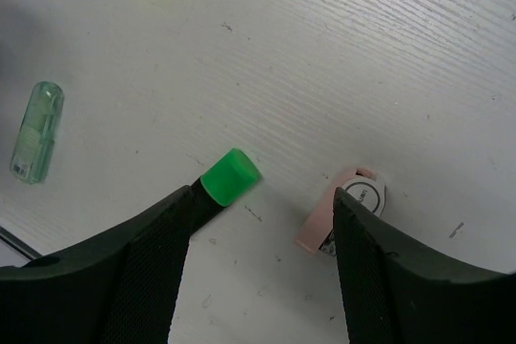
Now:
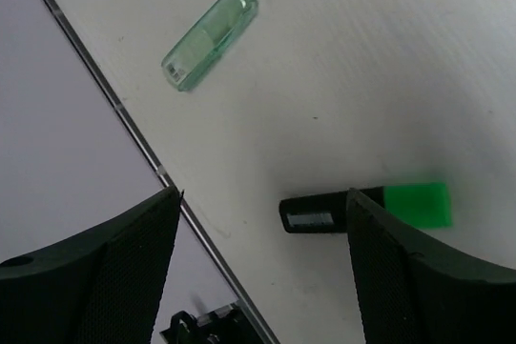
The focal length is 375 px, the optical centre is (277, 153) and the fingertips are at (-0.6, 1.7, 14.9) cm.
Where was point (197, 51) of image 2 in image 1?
[31, 145]
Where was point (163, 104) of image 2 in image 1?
[28, 204]
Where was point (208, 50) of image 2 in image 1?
[37, 139]
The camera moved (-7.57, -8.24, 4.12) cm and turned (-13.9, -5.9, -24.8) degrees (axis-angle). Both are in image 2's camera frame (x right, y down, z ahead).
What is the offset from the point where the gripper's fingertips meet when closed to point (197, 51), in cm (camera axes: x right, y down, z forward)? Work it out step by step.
Same point in image 1: (31, 145)
Lens distortion: small
With the camera's turn undone = (31, 145) rotated by (13.9, 5.9, 24.8) degrees = (113, -40)
Shift in y = -40 - 51 = -91 px
Pixels from centre = -40 - 153 = -193 px
Depth = (focal length * move down - pixels from centre * move ahead) / shift = (375 * (-8.24) - (-193) * 4.12) / (-91) = (-3090 - (-795.16)) / (-91) = -2294.84 / (-91) = 25.2 cm
Right of the camera = (x - centre x) * depth / focal length = (197 - 277) * 25.2 / 375 = -5.4 cm
Down from the camera = (y - centre y) * depth / focal length = (51 - 153) * 25.2 / 375 = -6.9 cm
Offset = (right, down, depth) - fingertips = (-5.4, -6.9, 25.2) - (-0.6, 1.7, 14.9) = (-4.8, -8.6, 10.3) cm
Between the fingers? no
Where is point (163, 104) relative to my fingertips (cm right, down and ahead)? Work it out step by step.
Same point in image 1: (28, 204)
Lens distortion: small
With the camera's turn undone = (28, 204) rotated by (13.9, 5.9, 24.8) degrees = (94, 17)
Shift in y = 17 - 104 = -87 px
Pixels from centre = 17 - 153 = -136 px
Depth = (focal length * move down - pixels from centre * move ahead) / shift = (375 * (-8.24) - (-136) * 4.12) / (-87) = (-3090 - (-560.32)) / (-87) = -2529.68 / (-87) = 29.1 cm
Right of the camera = (x - centre x) * depth / focal length = (163 - 277) * 29.1 / 375 = -8.8 cm
Down from the camera = (y - centre y) * depth / focal length = (104 - 153) * 29.1 / 375 = -3.8 cm
Offset = (right, down, depth) - fingertips = (-8.8, -3.8, 29.1) - (-0.6, 1.7, 14.9) = (-8.2, -5.5, 14.2) cm
Between the fingers? no
